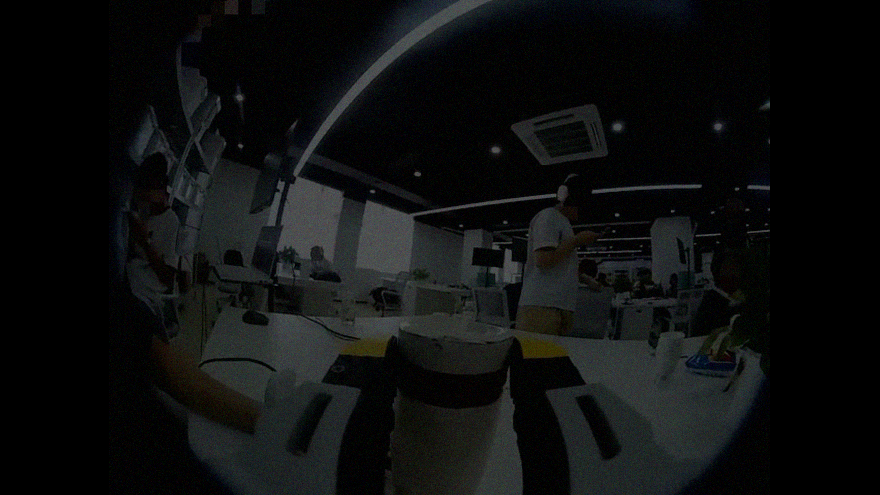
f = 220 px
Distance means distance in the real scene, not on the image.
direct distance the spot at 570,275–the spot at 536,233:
34cm
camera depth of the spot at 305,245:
346cm
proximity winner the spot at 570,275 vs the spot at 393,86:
The spot at 570,275
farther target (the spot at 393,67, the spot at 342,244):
The spot at 342,244
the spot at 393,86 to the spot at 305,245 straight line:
317cm
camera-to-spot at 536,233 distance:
123cm
